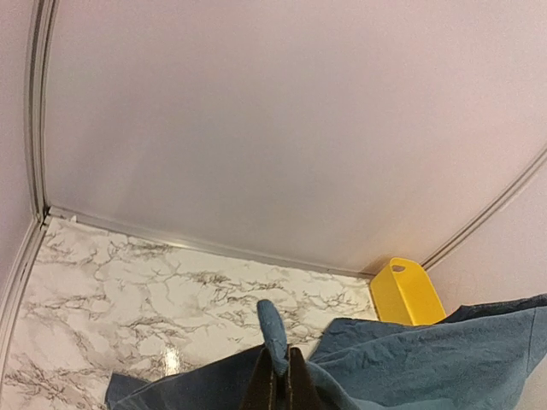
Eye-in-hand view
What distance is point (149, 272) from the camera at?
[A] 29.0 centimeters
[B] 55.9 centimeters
[B] 55.9 centimeters
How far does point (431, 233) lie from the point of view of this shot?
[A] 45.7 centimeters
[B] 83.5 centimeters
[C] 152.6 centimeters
[B] 83.5 centimeters
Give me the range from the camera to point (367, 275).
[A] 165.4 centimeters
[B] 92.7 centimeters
[B] 92.7 centimeters
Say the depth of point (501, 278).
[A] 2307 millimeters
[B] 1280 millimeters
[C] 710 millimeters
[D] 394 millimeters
[C] 710 millimeters
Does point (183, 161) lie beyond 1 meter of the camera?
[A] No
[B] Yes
[A] No
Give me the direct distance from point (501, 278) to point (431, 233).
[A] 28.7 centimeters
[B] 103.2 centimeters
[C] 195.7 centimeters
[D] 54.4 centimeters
[A] 28.7 centimeters
